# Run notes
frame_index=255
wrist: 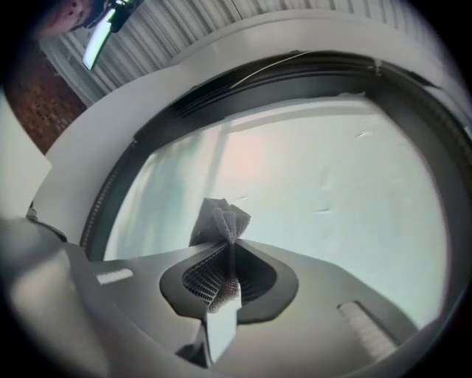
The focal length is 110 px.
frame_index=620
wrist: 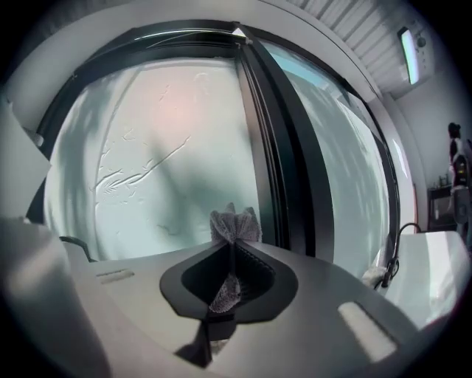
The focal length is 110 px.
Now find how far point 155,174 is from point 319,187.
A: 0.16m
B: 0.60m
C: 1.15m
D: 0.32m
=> D
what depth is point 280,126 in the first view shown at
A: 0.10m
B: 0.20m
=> B
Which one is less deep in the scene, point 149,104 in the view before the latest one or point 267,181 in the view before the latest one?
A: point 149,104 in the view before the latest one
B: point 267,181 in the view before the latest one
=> B
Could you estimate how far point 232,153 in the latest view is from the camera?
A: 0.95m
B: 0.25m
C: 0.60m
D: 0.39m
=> B
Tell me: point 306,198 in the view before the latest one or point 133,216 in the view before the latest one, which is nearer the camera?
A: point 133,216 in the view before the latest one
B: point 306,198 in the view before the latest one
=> B
